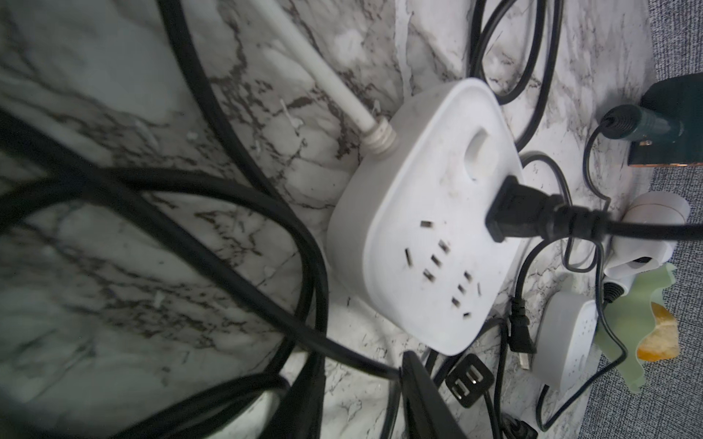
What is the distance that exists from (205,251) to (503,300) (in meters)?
0.22

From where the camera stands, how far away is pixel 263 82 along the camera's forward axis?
77 millimetres

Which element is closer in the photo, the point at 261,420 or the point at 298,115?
the point at 261,420

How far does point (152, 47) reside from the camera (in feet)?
0.20

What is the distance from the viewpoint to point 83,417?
2.58 inches

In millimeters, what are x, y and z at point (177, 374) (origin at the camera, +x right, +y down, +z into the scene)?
(-57, 44, 77)

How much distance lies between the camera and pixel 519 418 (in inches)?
11.11

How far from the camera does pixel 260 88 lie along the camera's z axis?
0.253 ft

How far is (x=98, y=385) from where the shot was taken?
0.07 meters

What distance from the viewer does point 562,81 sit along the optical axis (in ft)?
0.66

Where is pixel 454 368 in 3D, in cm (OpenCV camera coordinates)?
(6.1, 8.8, 15.8)

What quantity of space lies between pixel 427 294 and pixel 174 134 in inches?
3.73

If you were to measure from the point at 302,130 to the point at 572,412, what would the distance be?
661mm

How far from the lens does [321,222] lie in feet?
0.32

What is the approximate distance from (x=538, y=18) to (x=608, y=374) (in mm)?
766

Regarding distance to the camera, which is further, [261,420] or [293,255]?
[293,255]

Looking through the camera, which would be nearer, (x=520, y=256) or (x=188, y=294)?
(x=188, y=294)

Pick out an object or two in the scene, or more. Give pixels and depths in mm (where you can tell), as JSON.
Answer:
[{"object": "black cord", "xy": [229, 277]}, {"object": "white power strip", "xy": [430, 228], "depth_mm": 90}]
